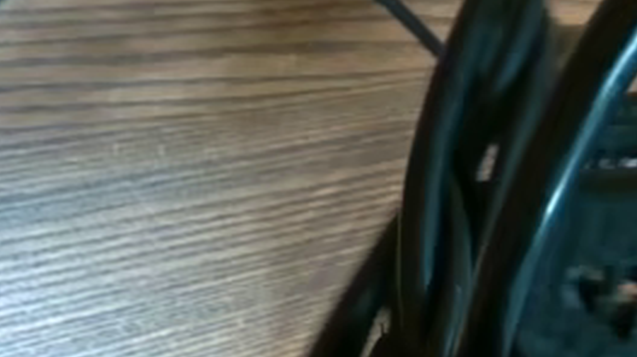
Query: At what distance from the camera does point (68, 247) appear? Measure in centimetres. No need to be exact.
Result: About 24 centimetres
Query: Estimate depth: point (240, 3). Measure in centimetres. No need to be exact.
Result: About 24 centimetres
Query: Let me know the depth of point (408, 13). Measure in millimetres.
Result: About 268 millimetres
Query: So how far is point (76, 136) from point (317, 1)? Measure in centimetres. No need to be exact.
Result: About 8 centimetres
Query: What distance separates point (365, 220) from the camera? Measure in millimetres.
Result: About 290 millimetres
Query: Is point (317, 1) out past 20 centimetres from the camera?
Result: Yes
